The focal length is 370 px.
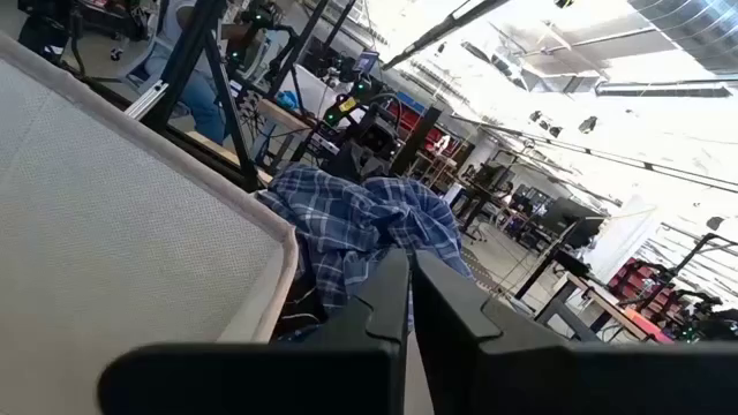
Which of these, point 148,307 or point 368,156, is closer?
point 148,307

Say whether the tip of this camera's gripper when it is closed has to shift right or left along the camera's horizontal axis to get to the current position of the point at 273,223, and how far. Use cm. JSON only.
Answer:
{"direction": "left", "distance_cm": 5.8}

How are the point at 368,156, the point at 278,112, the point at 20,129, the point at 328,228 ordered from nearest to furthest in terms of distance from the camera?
the point at 20,129
the point at 328,228
the point at 368,156
the point at 278,112

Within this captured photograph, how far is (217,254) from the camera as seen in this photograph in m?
0.191

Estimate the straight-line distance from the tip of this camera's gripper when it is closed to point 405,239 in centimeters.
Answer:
31.1

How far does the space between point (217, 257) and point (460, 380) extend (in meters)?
0.156

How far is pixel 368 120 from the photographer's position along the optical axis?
2.083 ft

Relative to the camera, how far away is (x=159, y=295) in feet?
0.639

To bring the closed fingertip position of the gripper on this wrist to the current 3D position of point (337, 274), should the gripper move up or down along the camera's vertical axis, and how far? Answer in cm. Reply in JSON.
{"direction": "down", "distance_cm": 4.7}

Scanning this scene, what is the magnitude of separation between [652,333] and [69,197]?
3.784 m

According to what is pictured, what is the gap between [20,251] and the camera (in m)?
0.193

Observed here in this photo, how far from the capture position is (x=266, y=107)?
6.575 ft

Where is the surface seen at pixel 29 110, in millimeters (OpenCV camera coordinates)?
(-166, -48, 183)

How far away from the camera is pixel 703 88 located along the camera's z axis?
11.424 ft

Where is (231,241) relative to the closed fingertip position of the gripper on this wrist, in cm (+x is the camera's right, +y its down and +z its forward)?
(-8.0, -0.1, 8.1)

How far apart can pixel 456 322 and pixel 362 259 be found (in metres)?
0.327

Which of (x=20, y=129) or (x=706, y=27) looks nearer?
(x=20, y=129)

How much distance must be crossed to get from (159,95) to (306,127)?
1313 mm

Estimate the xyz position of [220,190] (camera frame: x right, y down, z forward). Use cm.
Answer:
(-7.3, -0.9, 18.7)

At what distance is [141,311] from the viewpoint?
19.6 cm

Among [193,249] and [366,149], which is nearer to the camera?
[193,249]

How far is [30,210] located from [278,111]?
1.906 metres

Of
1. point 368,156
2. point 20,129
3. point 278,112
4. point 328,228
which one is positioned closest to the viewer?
point 20,129

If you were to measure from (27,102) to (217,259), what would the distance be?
120 millimetres

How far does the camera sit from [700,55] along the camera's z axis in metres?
2.759

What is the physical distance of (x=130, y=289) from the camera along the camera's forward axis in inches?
7.67

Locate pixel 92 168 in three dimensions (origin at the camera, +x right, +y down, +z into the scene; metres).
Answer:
(-0.138, -0.020, 0.186)
